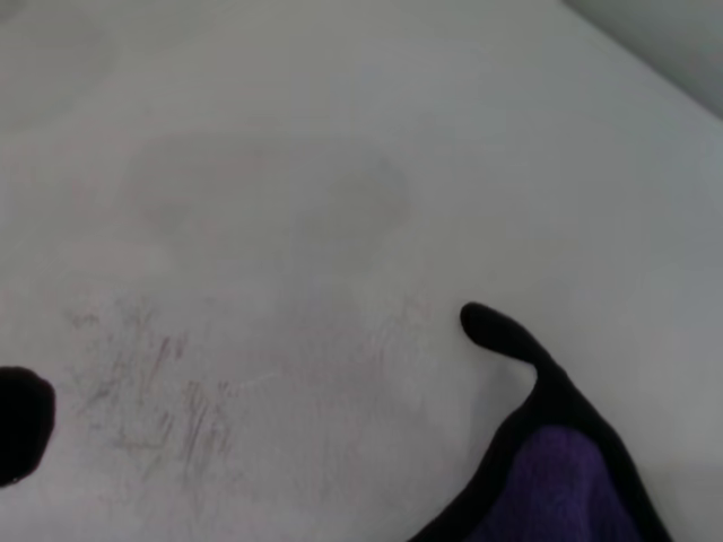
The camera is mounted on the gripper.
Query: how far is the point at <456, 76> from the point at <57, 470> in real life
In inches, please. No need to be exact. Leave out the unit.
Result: 8
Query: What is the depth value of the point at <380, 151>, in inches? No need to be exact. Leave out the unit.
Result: 10
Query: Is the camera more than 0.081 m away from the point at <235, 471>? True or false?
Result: True
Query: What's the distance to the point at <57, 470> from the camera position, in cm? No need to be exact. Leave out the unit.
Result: 19
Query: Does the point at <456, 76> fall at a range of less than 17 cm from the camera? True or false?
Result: False
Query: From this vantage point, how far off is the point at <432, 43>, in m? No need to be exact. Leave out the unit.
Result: 0.29
